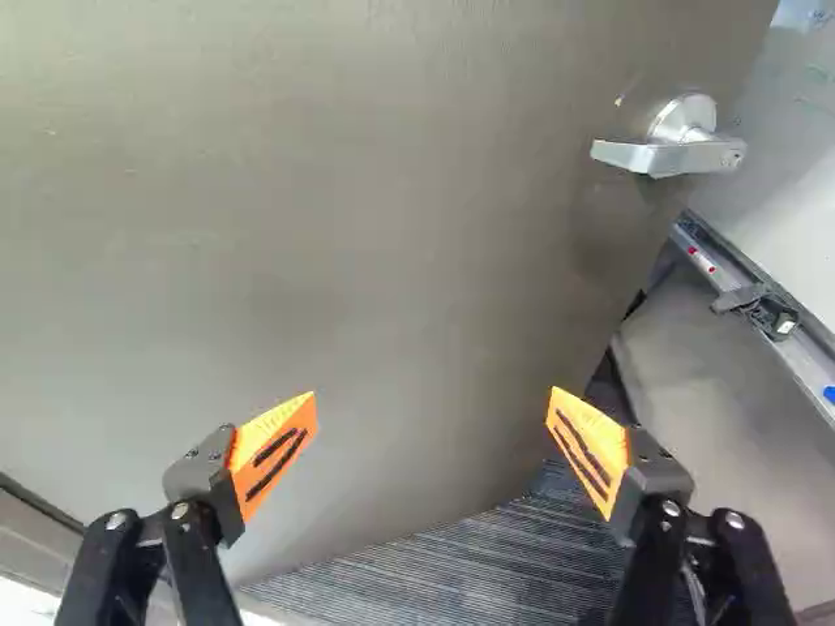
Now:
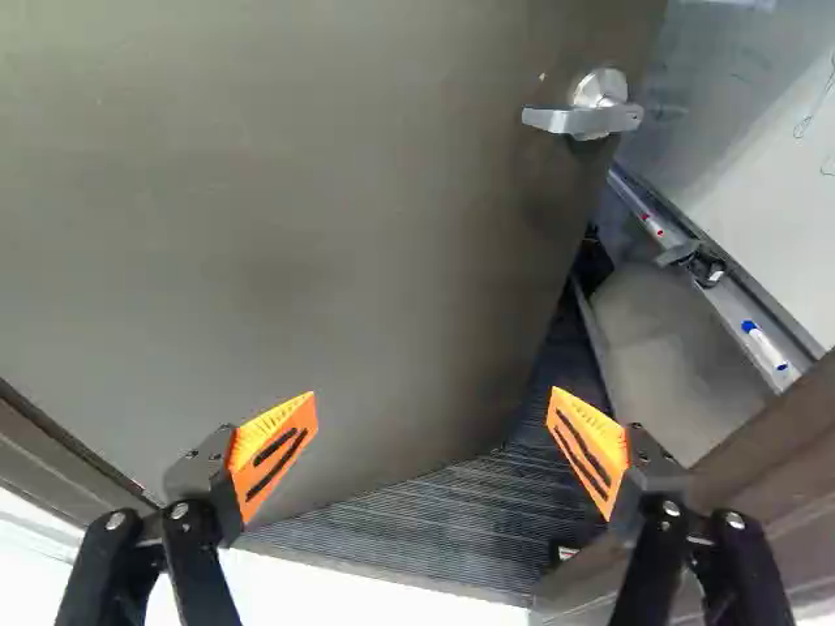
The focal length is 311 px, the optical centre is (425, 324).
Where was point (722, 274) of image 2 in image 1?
[793, 326]
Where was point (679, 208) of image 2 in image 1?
[735, 245]
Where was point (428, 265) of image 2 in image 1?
[460, 319]
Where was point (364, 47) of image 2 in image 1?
[399, 63]
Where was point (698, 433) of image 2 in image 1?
[753, 500]
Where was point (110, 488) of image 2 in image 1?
hidden
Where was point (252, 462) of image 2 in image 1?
on the gripper
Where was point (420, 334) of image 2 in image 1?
[444, 391]
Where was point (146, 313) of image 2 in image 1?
[121, 376]
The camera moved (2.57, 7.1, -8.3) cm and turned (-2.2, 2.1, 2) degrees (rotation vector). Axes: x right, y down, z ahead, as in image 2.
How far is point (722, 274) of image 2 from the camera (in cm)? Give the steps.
Match in image 1: (793, 326)
Lens distortion: too large to triangulate
Depth: about 69.2 cm
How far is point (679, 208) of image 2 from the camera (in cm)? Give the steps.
Match in image 1: (735, 245)
Lens distortion: too large to triangulate
Depth: about 90.2 cm
